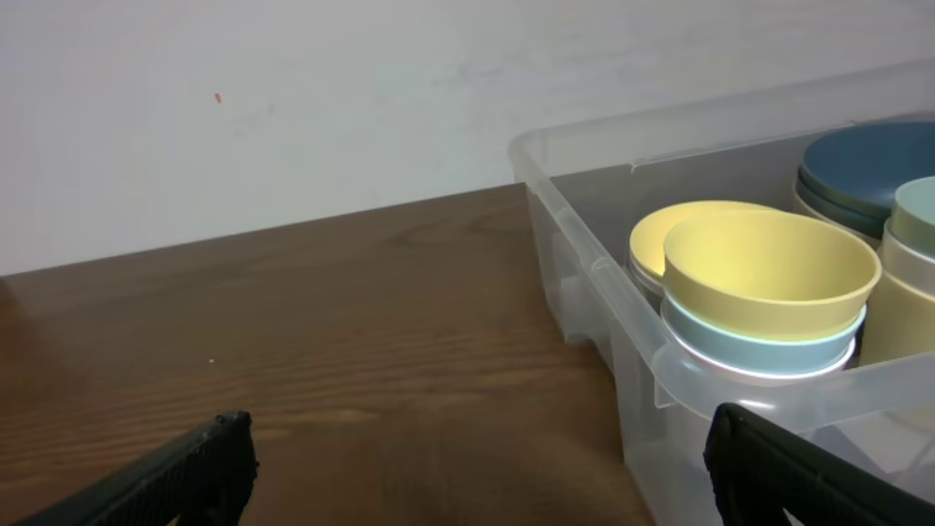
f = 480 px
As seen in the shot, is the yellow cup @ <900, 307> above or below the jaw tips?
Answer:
above
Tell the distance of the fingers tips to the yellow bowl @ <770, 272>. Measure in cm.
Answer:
17.9 cm
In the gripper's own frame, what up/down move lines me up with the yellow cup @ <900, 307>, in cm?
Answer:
4.5 cm down
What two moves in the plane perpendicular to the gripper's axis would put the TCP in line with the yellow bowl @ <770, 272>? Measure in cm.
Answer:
13.4 cm right; 2.3 cm down
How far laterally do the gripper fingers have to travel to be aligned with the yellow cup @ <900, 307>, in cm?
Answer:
20.5 cm right
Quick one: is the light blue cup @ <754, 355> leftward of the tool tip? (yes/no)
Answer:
no
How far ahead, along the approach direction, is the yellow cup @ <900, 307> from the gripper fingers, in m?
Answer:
0.121 m
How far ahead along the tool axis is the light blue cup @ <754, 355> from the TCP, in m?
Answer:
0.077 m
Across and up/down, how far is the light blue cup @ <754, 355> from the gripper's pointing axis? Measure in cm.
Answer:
11.0 cm right; 3.9 cm down
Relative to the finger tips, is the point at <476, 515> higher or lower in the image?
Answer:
lower
